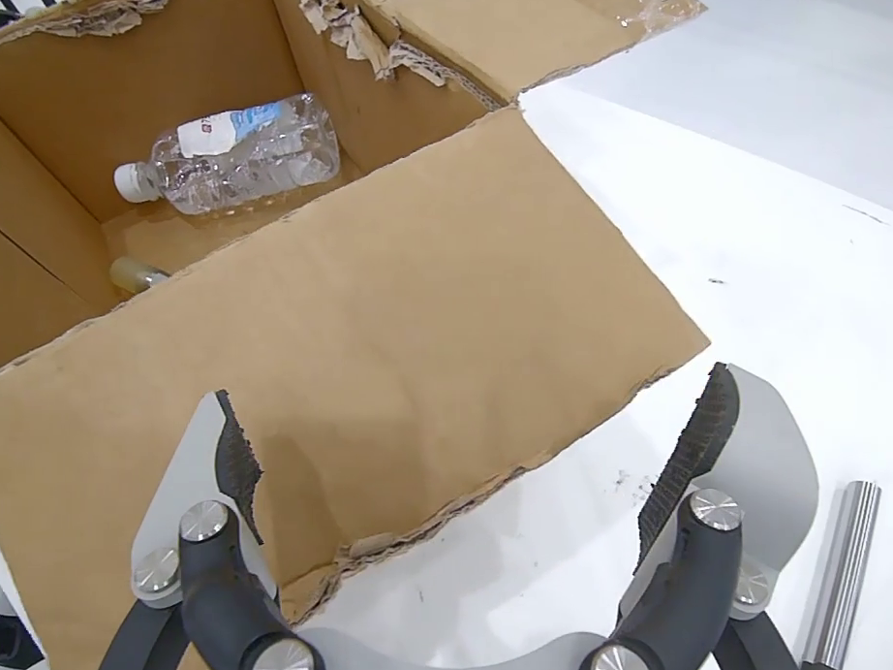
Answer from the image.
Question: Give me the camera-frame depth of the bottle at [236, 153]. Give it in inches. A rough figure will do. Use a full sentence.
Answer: In camera coordinates, the bottle at [236, 153] has a depth of 14 inches.

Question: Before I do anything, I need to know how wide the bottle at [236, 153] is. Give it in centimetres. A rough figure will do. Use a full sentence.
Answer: The real width of the bottle at [236, 153] is roughly 7 centimetres.

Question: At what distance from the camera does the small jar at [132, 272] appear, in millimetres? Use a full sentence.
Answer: Seen from the camera, the small jar at [132, 272] lies at a depth of 364 millimetres.

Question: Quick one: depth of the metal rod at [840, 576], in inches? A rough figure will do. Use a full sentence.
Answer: The z-distance from the camera to the metal rod at [840, 576] is 9 inches.

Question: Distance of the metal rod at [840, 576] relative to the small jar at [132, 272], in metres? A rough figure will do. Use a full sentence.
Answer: As the crow flies, the small jar at [132, 272] to the metal rod at [840, 576] is 0.51 metres.

